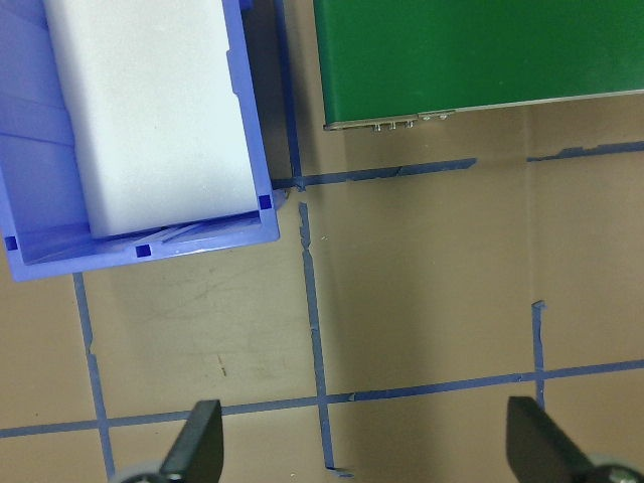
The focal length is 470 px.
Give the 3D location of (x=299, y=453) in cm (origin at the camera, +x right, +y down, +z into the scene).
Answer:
(-3.0, 23.7, 52.2)

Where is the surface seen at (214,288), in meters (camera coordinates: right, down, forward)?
(-0.119, 0.049, 0.497)

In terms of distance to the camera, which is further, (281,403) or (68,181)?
(281,403)

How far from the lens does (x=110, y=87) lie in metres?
0.436

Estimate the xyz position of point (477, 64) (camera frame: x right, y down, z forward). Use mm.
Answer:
(129, -151, 397)

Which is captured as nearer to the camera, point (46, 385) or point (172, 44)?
point (172, 44)

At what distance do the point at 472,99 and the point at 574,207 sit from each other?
183mm

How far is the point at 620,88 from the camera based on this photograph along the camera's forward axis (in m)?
0.400

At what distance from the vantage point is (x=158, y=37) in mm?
431

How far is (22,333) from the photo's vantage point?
0.502 metres

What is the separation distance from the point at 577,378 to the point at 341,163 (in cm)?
35.1

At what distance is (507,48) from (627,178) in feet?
0.682

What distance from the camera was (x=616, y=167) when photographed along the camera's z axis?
1.586 ft

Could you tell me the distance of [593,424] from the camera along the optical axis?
1.707ft

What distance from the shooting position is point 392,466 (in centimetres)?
52.5

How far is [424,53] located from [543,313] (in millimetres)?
302

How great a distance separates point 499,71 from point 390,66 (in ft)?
0.306

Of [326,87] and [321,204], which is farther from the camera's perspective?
[321,204]

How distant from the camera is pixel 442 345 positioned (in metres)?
0.507

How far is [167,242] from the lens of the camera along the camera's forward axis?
14.18 inches

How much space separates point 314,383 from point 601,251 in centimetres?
33.9
